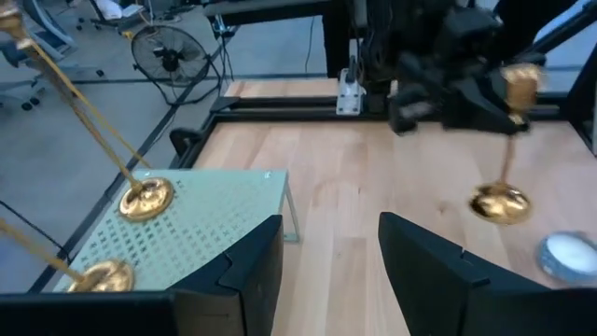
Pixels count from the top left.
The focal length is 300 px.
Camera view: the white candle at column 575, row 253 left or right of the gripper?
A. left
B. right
B
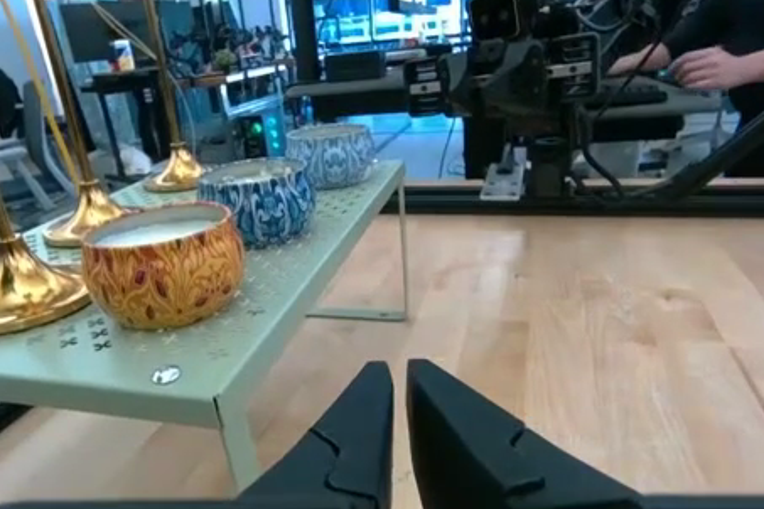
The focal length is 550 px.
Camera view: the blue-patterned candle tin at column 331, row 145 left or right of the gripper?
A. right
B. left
B
